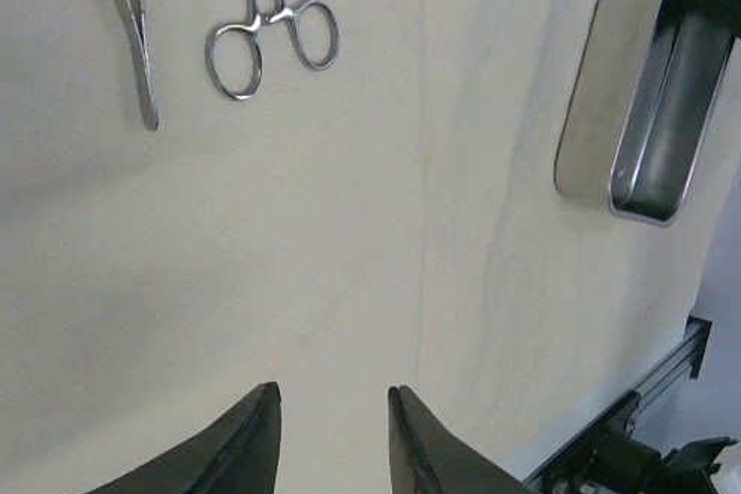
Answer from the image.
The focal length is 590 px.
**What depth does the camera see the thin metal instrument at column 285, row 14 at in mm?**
239

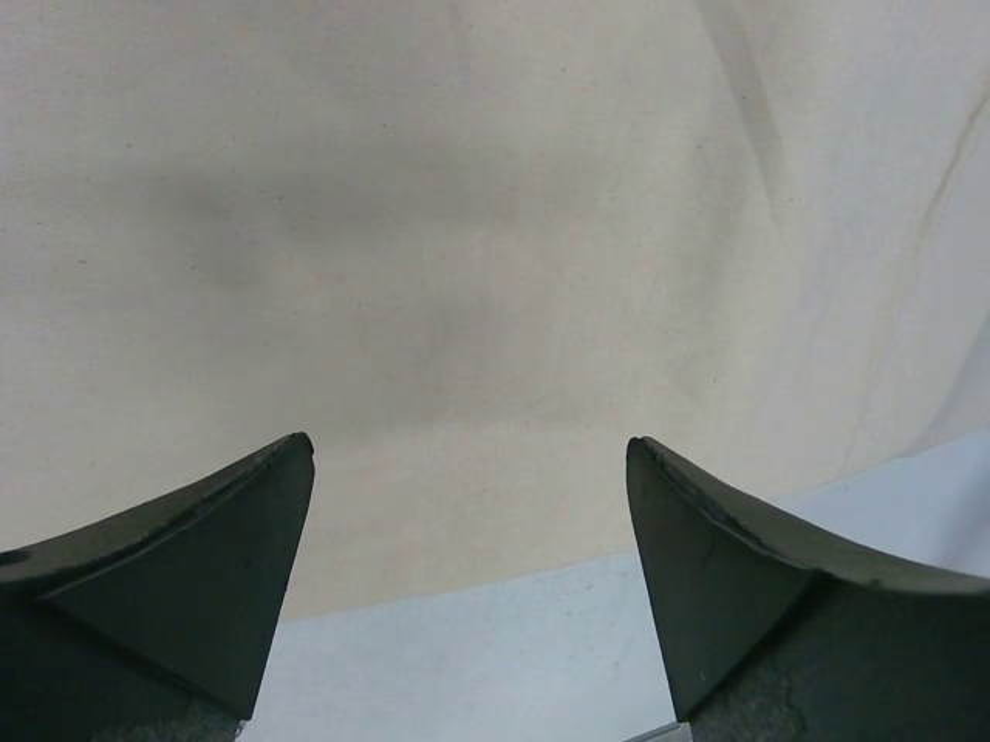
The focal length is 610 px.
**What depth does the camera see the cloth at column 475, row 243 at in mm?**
219

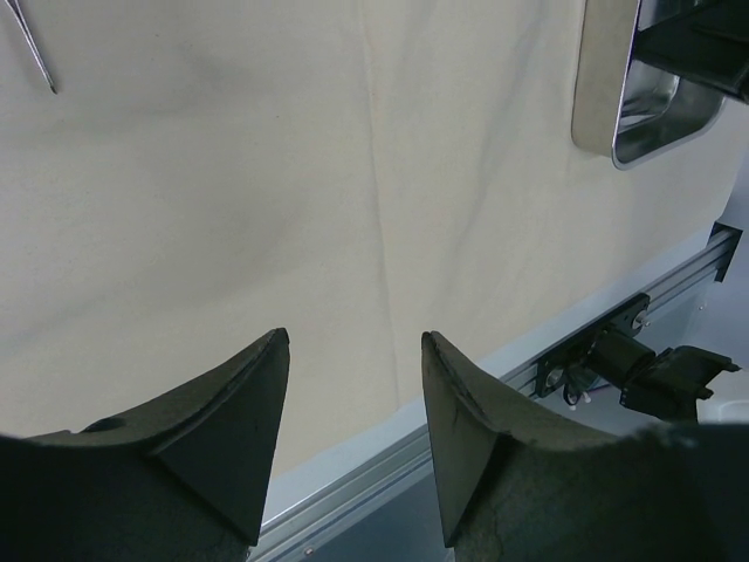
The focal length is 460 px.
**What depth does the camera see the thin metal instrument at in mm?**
182

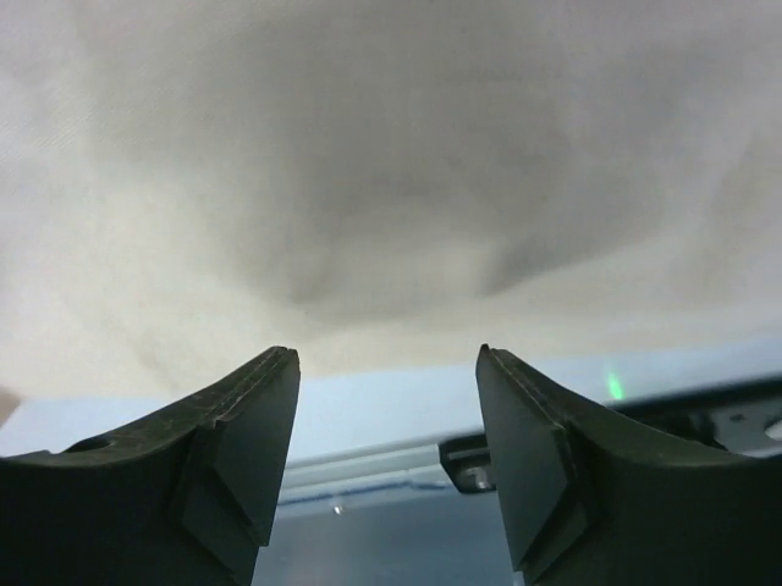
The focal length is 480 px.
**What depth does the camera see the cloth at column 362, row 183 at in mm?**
123

